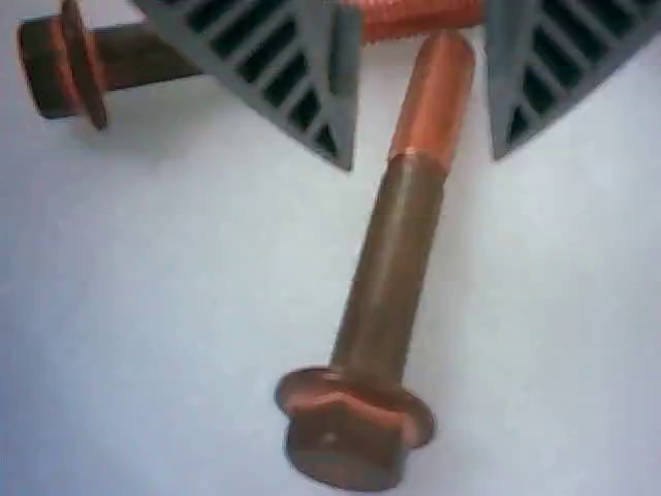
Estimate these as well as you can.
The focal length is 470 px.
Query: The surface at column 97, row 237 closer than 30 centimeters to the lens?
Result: Yep.
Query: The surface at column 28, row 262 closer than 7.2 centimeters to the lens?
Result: Nope.
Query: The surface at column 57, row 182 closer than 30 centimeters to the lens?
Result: Yep.
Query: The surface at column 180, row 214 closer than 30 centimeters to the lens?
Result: Yep.
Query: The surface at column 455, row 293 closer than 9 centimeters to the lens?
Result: Nope.
